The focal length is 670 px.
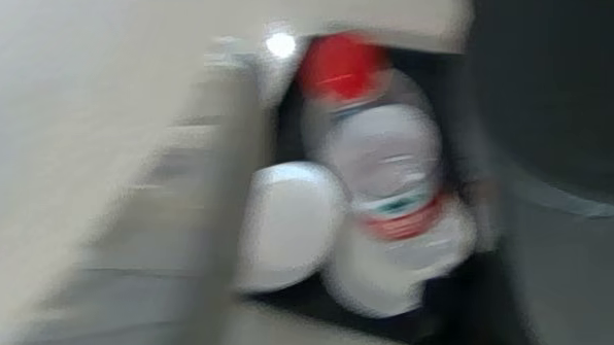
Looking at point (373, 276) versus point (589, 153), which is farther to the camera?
point (373, 276)

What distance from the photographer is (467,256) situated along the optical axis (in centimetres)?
43.6

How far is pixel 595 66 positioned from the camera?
8.29 inches

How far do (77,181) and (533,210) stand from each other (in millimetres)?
434

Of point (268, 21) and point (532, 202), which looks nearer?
point (532, 202)

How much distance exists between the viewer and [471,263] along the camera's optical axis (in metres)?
0.43

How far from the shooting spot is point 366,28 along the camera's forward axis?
57.0cm

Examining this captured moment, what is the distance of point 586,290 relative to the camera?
25.4cm

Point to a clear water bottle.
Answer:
(385, 164)

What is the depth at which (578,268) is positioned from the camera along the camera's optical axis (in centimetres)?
23.8

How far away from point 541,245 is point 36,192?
45.1cm

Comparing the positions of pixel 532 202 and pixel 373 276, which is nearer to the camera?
pixel 532 202

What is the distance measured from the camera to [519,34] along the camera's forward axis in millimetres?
225

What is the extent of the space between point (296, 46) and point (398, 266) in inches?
9.03

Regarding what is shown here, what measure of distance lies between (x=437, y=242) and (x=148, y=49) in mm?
335

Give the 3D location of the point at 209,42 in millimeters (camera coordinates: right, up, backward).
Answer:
(-86, 118, -613)

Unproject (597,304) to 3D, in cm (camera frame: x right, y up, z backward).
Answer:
(12.0, -5.5, -26.4)

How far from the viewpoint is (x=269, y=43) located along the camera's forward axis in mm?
591
